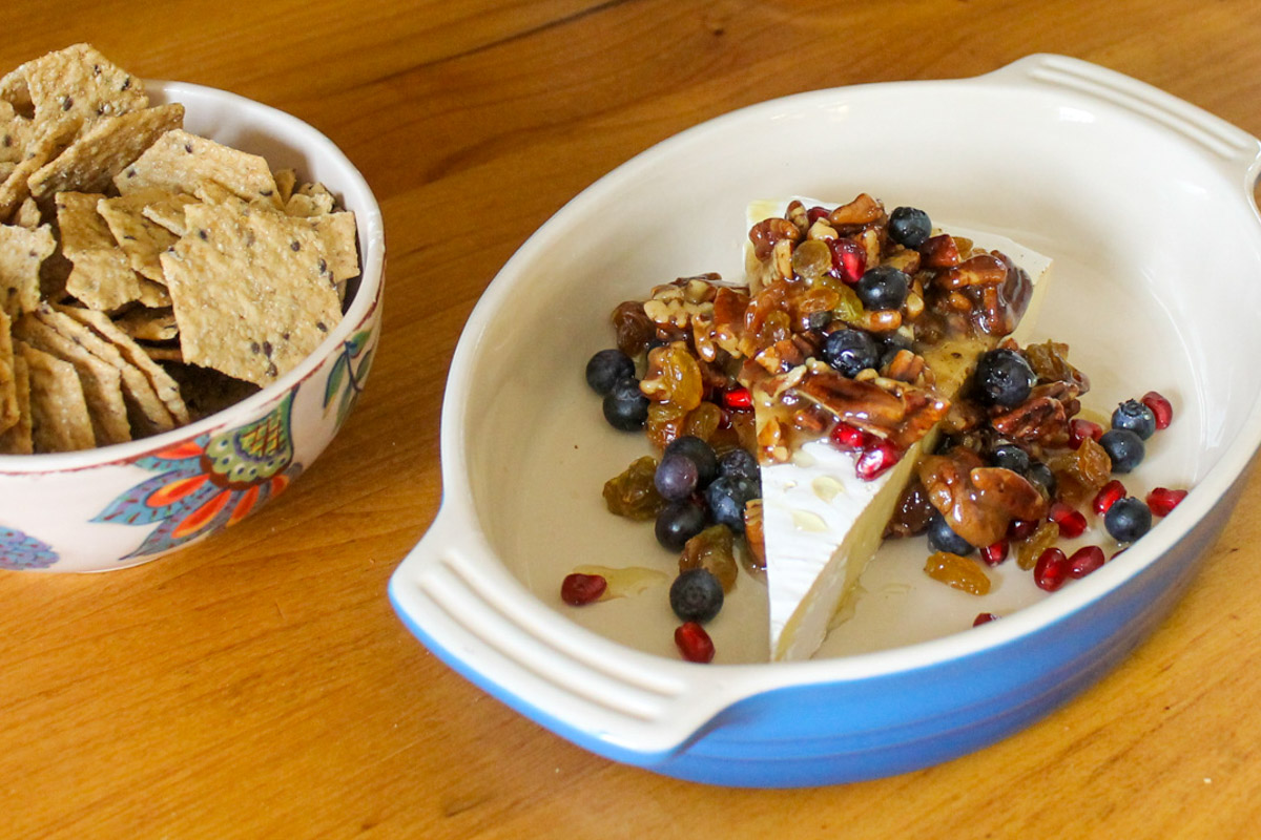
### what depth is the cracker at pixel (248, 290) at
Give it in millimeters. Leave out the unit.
474

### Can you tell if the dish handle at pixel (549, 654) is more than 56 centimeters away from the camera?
nope

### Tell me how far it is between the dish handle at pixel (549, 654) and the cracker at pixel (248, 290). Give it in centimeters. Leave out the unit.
13.6

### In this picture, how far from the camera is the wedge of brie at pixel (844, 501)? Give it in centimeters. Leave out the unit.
47.5

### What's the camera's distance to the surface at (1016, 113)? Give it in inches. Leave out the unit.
22.7

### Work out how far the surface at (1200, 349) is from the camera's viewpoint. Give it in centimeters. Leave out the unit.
54.2

